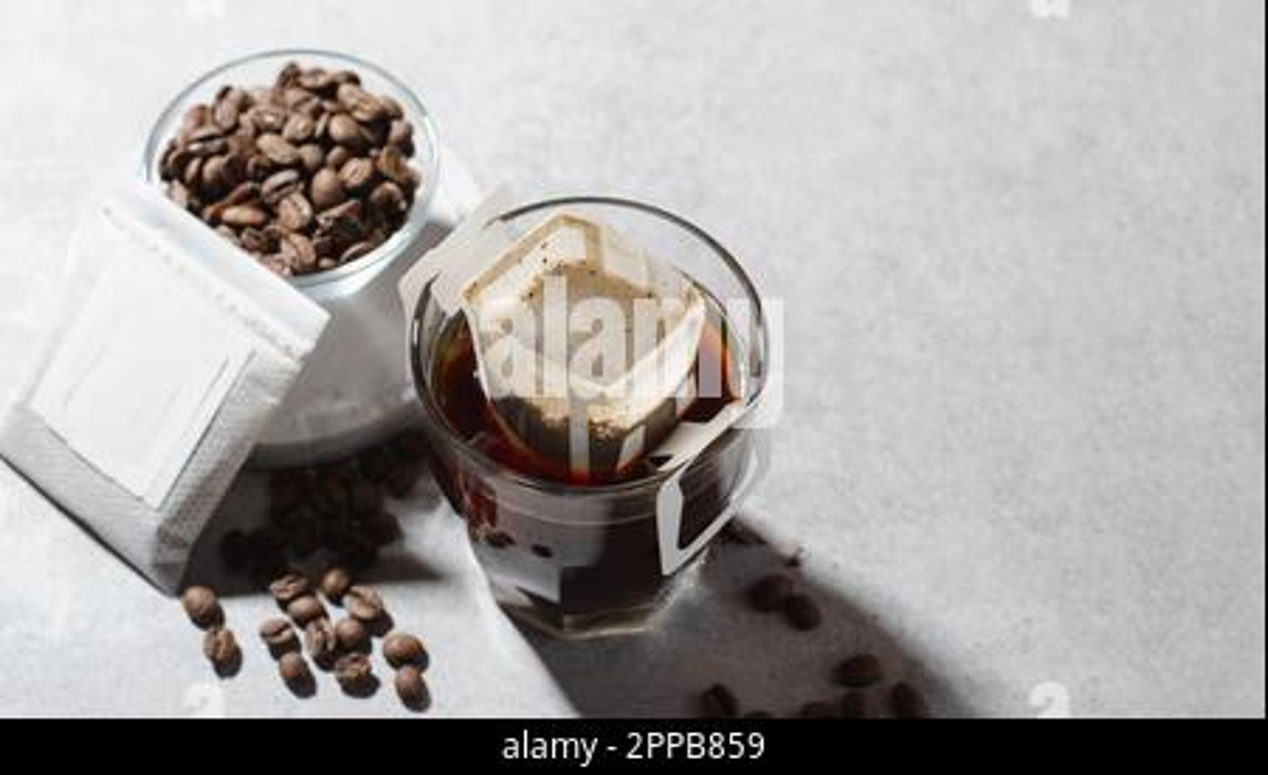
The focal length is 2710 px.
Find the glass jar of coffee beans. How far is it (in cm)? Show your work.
Position in the image: (297, 159)
Edges: (150, 142), (435, 173)
Span in the image = √((435 − 150)² + (173 − 142)²) = 287 px
Real span ≈ 7.4 cm
Distance = focal length × real span / span in the image = 2710 × 7.4 / 287 = 69.9 cm
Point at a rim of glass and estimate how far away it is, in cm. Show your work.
Position in the image: (562, 486)
Edges: (449, 438), (742, 266)
Span in the image = √((742 − 449)² + (438 − 266)²) = 340 px
Real span ≈ 8.0 cm
Distance = focal length × real span / span in the image = 2710 × 8.0 / 340 = 63.8 cm
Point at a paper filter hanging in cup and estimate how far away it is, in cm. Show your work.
Position in the image: (579, 342)
Edges: (463, 226), (688, 457)
Span in the image = √((688 − 463)² + (457 − 226)²) = 322 px
Real span ≈ 7.5 cm
Distance = focal length × real span / span in the image = 2710 × 7.5 / 322 = 63.1 cm
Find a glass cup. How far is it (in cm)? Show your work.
Position in the image: (593, 525)
Edges: (542, 627), (666, 215)
Span in the image = √((666 − 542)² + (627 − 215)²) = 430 px
Real span ≈ 10.3 cm
Distance = focal length × real span / span in the image = 2710 × 10.3 / 430 = 64.9 cm
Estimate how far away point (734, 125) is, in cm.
78.4
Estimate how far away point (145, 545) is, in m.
0.697
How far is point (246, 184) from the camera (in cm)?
69.5
